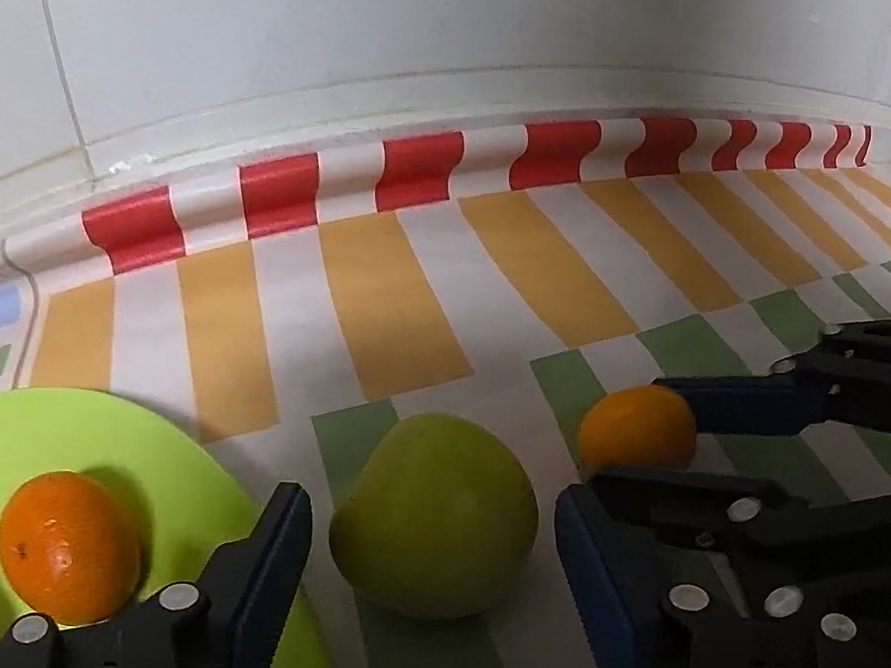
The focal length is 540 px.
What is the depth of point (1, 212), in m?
0.191
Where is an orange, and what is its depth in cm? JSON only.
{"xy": [67, 546], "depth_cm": 10.1}
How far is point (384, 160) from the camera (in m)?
0.228
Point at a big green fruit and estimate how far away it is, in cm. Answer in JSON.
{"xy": [431, 534], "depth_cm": 10.3}
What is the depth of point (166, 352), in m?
0.192
